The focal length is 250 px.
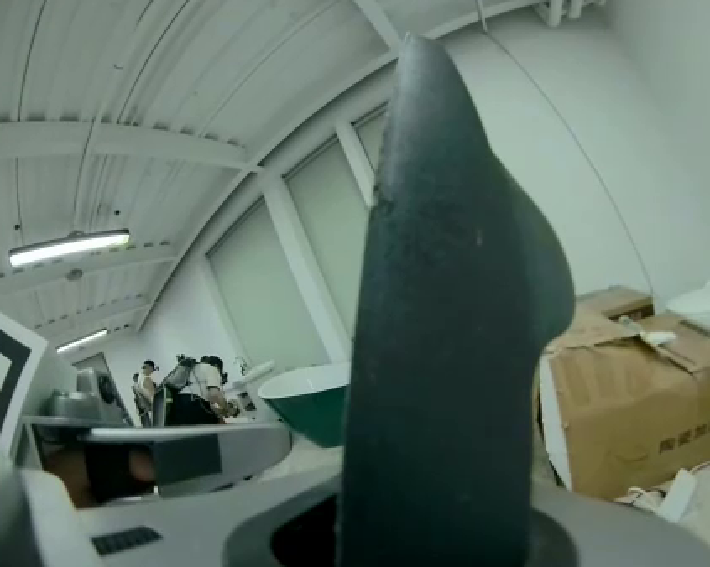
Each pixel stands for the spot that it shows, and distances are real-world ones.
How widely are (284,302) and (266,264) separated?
490 mm

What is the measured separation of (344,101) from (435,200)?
252.6cm

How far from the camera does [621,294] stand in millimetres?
934

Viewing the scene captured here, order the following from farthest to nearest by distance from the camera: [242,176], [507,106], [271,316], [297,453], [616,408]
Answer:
[271,316] > [242,176] > [297,453] > [507,106] > [616,408]

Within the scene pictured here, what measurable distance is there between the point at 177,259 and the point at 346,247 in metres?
2.699

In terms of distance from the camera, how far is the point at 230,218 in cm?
300.5

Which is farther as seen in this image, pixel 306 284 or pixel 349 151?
pixel 306 284

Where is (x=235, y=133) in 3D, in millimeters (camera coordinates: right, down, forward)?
(-1117, -1390, 2208)

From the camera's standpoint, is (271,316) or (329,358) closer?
(329,358)

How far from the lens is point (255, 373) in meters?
2.682

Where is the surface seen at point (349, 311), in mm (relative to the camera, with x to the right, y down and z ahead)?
(-51, 261, 2420)

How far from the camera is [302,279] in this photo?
2486 mm

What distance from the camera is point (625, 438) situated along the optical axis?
1.298ft

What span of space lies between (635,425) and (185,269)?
470.6 cm

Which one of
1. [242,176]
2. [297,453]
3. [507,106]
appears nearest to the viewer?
[507,106]

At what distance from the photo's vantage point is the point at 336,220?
2375mm

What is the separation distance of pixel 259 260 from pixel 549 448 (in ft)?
10.020

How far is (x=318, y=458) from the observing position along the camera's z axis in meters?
1.746

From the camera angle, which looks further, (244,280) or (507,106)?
(244,280)

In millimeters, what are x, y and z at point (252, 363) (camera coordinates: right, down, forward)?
(-1428, 1038, 3320)

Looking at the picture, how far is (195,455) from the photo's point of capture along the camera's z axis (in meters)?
0.088

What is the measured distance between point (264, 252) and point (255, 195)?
62.7cm

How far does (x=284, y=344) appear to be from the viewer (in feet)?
9.543
